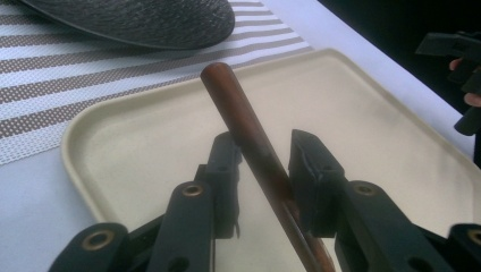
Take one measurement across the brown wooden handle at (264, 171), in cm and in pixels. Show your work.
Real size ~ 1.1 cm
Endpoints: (256, 176), (281, 163)
Size in pixels = sqrt((281 - 256)**2 + (176 - 163)**2) = 28 px
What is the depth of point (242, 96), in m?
0.088
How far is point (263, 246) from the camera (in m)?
0.142
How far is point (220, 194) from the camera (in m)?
0.075
